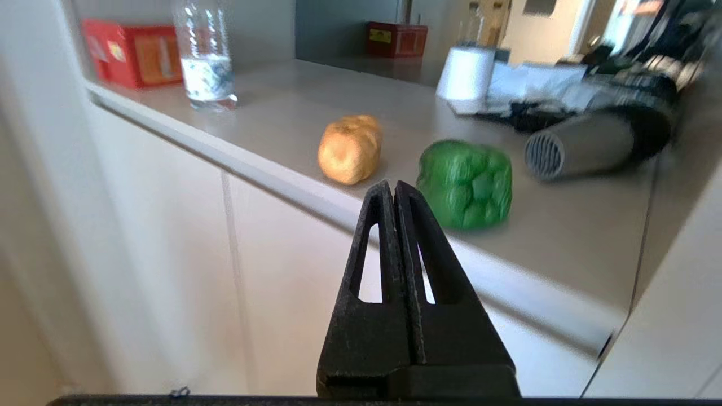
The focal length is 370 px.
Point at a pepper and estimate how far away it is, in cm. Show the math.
Location: (466, 184)
Edges: (457, 230), (471, 143)
Apparent size = √((471 - 457)² + (230 - 143)²) = 88 px
Real size ≈ 7.0 cm
Distance = focal length × real size / apparent size = 370 × 7.0 / 88 = 29.4 cm
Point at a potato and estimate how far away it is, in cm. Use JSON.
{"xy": [350, 148], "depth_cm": 35.5}
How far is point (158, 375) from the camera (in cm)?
115.3
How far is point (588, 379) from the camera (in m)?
0.27
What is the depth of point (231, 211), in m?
0.53
